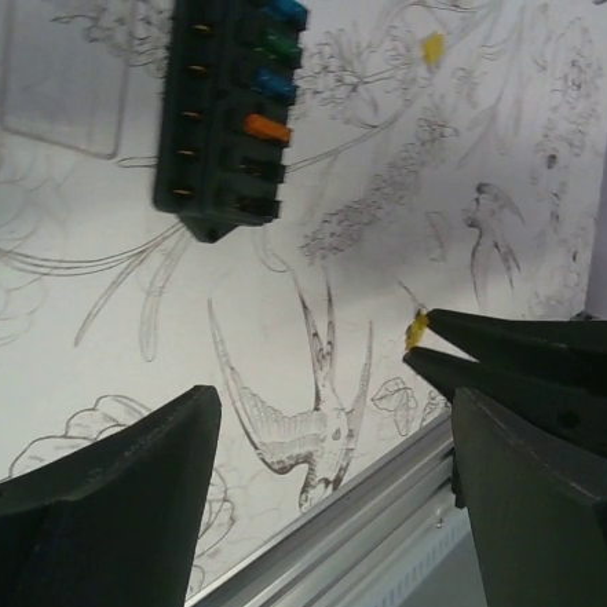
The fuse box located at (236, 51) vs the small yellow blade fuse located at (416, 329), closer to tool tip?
the small yellow blade fuse

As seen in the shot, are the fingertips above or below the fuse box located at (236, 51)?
below

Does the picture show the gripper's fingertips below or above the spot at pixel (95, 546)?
above

